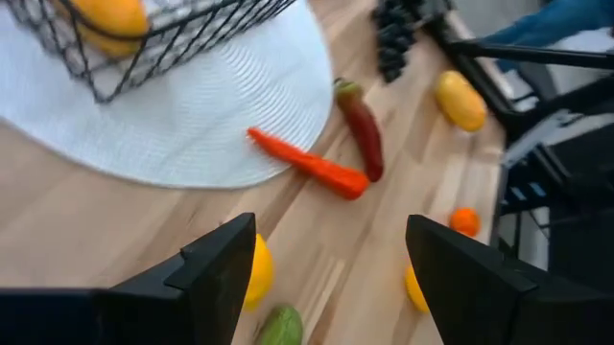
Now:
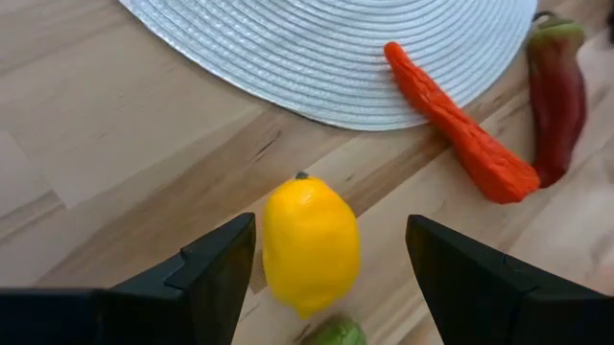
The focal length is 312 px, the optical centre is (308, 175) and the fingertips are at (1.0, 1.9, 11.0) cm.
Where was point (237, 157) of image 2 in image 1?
[176, 228]
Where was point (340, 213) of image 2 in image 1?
[257, 240]
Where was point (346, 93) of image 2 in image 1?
[233, 165]
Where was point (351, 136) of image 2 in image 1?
[245, 191]
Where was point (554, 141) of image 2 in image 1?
[370, 151]
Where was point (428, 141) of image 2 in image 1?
[295, 177]
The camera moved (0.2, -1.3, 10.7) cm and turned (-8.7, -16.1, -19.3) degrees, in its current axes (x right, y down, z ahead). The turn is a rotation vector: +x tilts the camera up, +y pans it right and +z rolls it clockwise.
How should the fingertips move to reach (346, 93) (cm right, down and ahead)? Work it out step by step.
Same point in image 1: (233, 165)
Lens distortion: small
Without the rotation = (233, 165) rotated by (8.7, 16.1, 19.3) degrees = (335, 109)
Parallax in y = 109 - 93 = 16 px
Pixels from centre = 109 - 175 = -66 px
Depth = (focal length * move down - pixels from centre * move ahead) / parallax = (312 * (-1.3) - (-66) * 10.7) / 16 = (-405.6 - (-706.2)) / 16 = 300.6 / 16 = 18.8 cm
Right of the camera = (x - centre x) * depth / focal length = (346 - 308) * 18.8 / 312 = 2.3 cm
Down from the camera = (y - centre y) * depth / focal length = (93 - 175) * 18.8 / 312 = -4.9 cm
From the fingertips = (right, down, depth) - fingertips = (2.3, -4.9, 18.8) - (1.0, 1.9, 11.0) = (1.3, -6.8, 7.8) cm
Between the fingers? no
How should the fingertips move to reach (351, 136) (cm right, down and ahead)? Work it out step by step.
Same point in image 1: (245, 191)
Lens distortion: small, but there's too little parallax to triangulate reliably
Depth: about 19.4 cm
Right of the camera = (x - centre x) * depth / focal length = (351 - 308) * 19.4 / 312 = 2.7 cm
Down from the camera = (y - centre y) * depth / focal length = (136 - 175) * 19.4 / 312 = -2.4 cm
From the fingertips = (right, down, depth) - fingertips = (2.7, -2.4, 19.4) - (1.0, 1.9, 11.0) = (1.7, -4.3, 8.4) cm
Between the fingers? no
